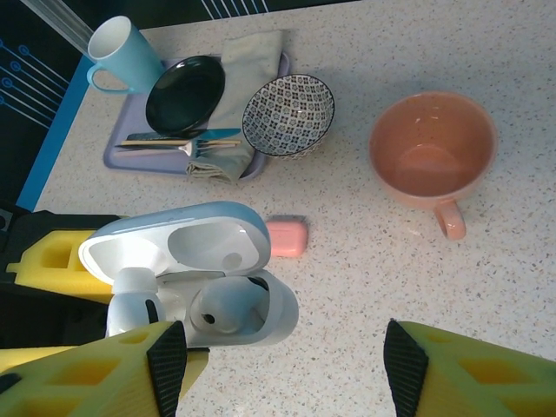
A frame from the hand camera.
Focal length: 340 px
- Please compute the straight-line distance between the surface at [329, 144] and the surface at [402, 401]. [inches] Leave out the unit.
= 15.5
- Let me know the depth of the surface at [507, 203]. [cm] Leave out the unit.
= 35.4
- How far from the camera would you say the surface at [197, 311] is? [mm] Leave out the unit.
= 103
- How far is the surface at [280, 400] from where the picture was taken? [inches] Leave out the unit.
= 14.4
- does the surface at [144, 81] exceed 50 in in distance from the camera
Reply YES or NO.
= NO.
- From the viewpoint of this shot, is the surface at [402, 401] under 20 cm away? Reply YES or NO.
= YES.
